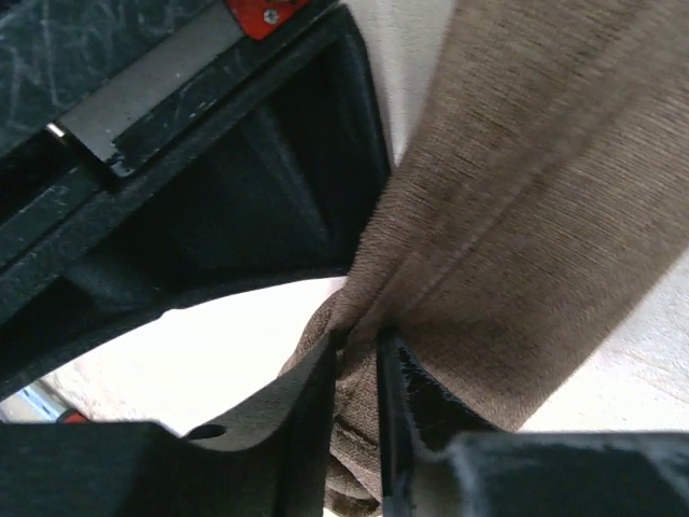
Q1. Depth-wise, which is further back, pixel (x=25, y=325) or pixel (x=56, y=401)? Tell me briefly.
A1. Probably pixel (x=56, y=401).

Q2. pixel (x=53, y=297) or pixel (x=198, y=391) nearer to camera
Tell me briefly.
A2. Looks like pixel (x=53, y=297).

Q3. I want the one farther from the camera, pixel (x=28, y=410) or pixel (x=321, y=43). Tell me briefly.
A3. Farther: pixel (x=28, y=410)

